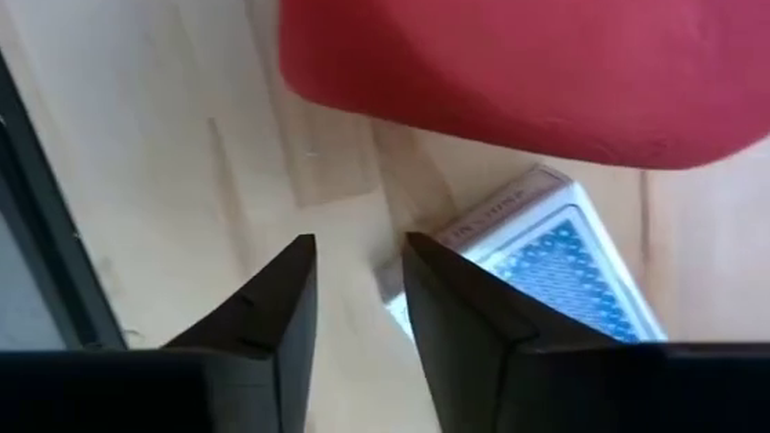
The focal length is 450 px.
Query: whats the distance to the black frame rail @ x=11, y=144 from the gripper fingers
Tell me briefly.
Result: From the end effector fingertips to the black frame rail @ x=11, y=144 it is 11.4 centimeters.
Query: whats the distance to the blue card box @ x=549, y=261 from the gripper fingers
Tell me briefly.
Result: From the end effector fingertips to the blue card box @ x=549, y=261 it is 5.7 centimeters.
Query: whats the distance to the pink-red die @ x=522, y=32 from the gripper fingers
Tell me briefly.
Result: From the end effector fingertips to the pink-red die @ x=522, y=32 it is 6.8 centimeters.
